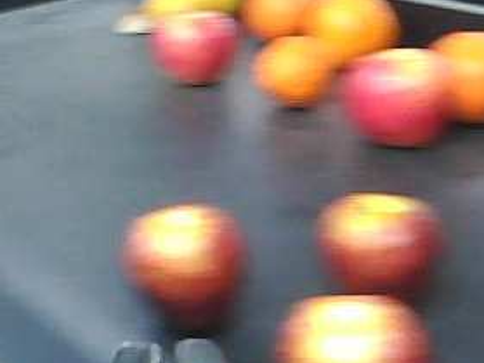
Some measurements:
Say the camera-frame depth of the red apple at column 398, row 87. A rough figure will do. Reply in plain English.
Around 79 cm.

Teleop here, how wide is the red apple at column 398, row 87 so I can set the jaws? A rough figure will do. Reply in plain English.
10 cm or so.

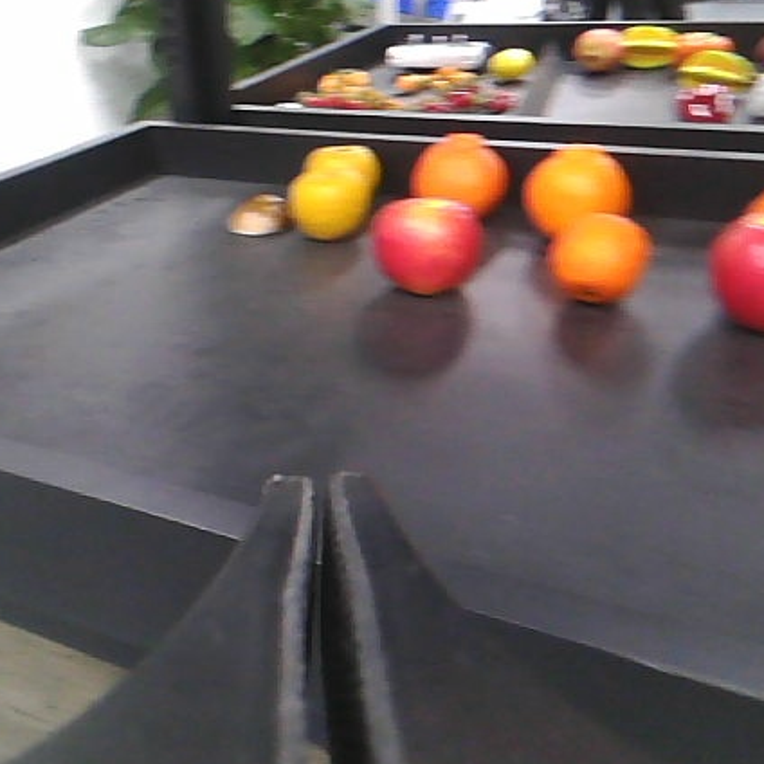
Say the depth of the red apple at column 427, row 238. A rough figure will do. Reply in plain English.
Around 77 cm.

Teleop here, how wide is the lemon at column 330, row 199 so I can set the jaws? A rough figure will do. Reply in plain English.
9 cm or so.

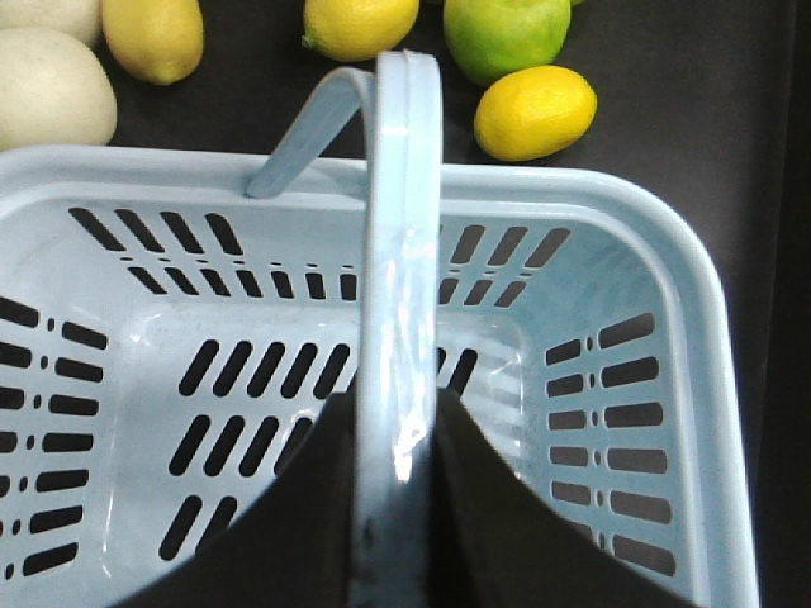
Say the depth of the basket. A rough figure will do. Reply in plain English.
Around 35 cm.

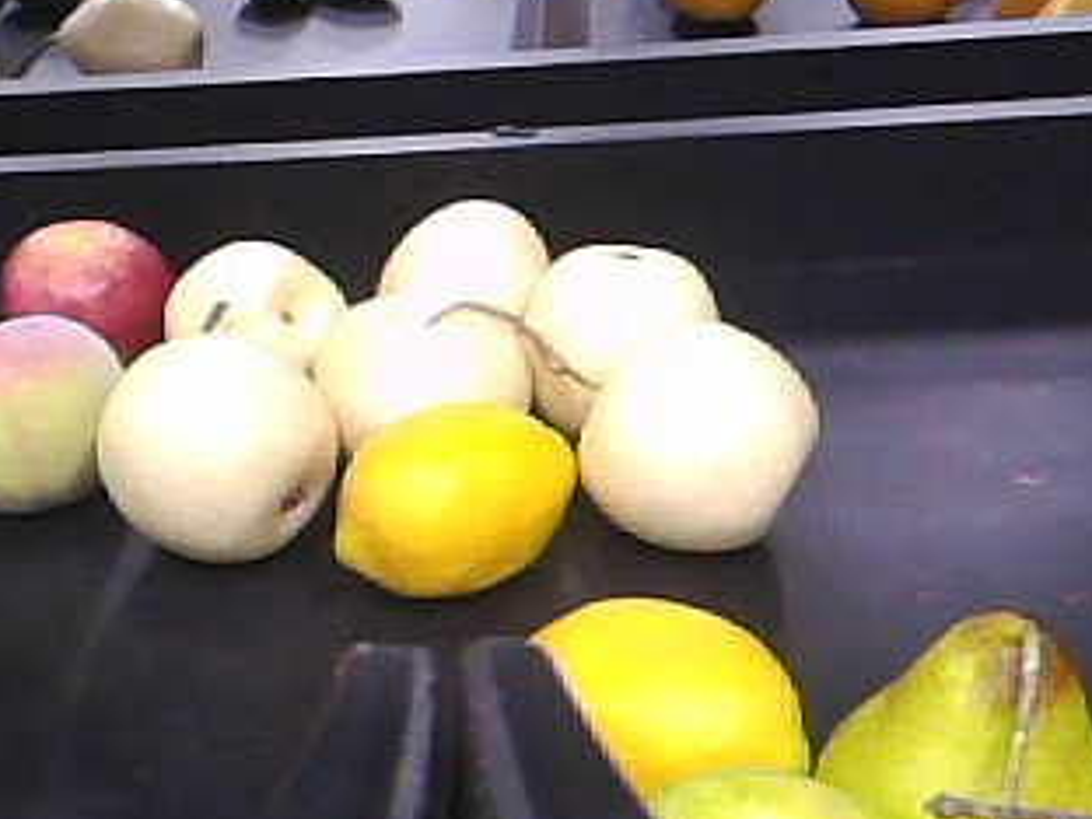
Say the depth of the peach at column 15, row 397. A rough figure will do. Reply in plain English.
Around 65 cm.

